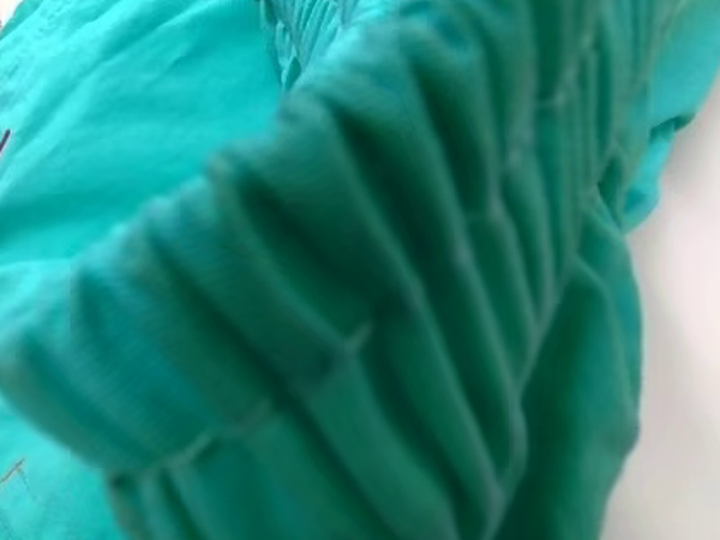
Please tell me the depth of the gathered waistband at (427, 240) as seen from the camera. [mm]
66 mm

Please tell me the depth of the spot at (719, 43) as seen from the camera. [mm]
176 mm

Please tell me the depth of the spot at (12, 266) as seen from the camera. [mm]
180 mm

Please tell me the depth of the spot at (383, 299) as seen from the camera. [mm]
65 mm

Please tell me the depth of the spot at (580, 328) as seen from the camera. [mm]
86 mm

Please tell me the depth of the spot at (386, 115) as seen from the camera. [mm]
62 mm

